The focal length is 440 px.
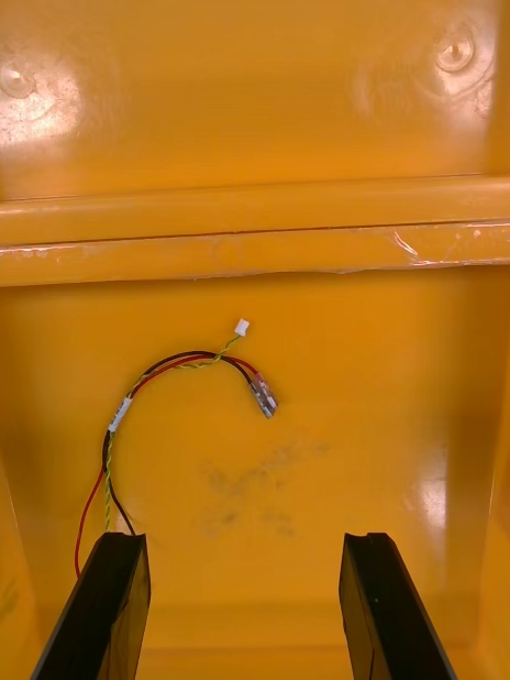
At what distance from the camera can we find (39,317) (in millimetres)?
235

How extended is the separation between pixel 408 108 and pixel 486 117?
0.039 meters

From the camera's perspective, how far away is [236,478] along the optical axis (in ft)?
0.866

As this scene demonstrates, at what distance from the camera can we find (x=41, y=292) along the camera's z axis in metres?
0.232

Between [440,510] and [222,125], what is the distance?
25.6cm

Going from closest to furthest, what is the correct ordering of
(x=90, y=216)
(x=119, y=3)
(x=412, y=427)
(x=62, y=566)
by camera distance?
(x=90, y=216), (x=119, y=3), (x=412, y=427), (x=62, y=566)

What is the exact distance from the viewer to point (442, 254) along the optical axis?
0.163m

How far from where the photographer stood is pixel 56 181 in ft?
0.707

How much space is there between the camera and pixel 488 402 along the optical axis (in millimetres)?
252

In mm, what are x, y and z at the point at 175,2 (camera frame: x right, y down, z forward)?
(-36, -154, 194)

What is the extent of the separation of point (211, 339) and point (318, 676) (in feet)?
0.801

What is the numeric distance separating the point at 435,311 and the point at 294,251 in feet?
0.371

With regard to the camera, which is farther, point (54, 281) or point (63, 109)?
point (63, 109)

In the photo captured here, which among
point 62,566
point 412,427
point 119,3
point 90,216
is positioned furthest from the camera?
point 62,566

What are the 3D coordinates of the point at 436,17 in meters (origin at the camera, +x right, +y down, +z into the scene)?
(0.084, -0.149, 0.197)

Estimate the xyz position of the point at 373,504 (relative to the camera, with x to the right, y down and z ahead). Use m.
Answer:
(0.073, 0.102, 0.270)

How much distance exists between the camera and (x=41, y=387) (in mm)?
247

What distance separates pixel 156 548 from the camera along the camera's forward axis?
278 mm

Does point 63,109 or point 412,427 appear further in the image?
point 412,427

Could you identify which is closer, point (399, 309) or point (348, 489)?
point (399, 309)

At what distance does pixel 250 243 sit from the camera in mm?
162

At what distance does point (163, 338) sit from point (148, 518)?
0.119 meters

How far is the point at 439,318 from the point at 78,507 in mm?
243
